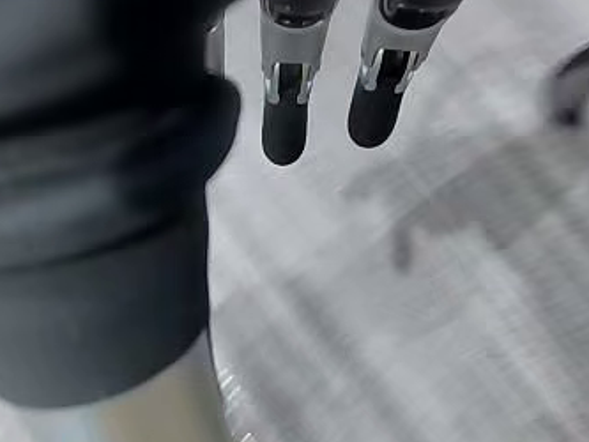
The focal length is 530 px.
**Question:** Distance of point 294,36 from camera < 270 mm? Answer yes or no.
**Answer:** yes

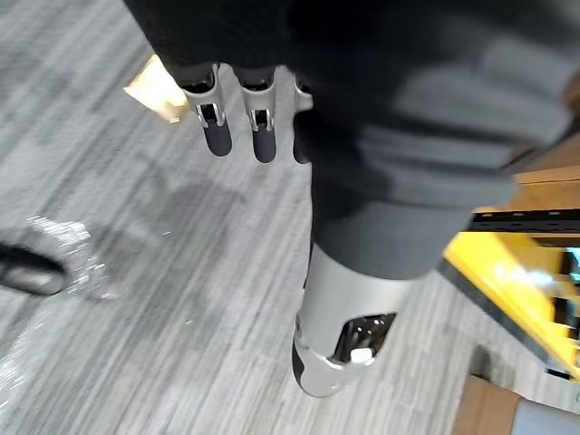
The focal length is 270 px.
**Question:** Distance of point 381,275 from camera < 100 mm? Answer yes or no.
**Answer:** yes

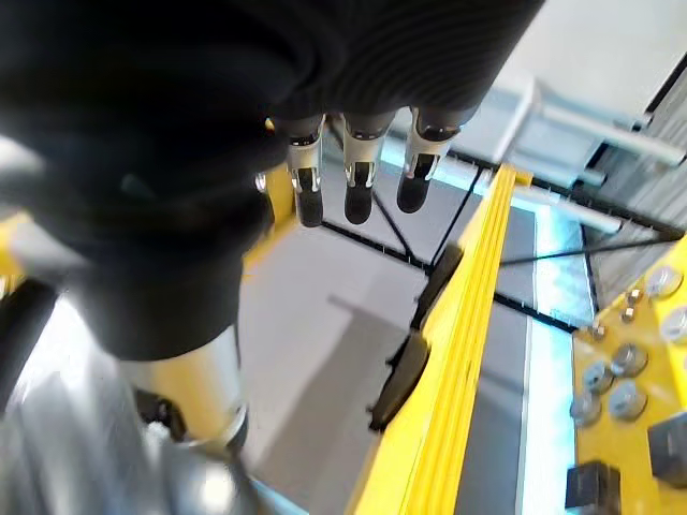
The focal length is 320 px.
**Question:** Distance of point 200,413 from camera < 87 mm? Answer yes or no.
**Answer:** no

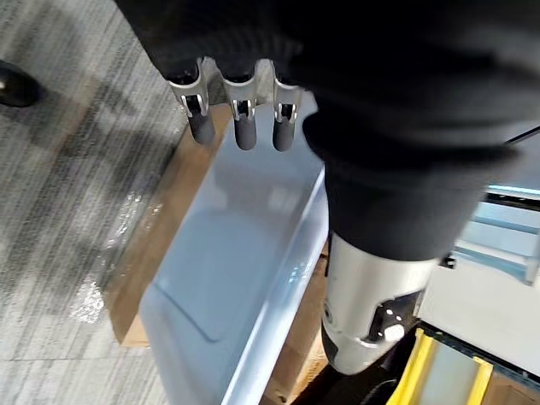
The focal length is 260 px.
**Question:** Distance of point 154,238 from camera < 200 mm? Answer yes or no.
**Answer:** no

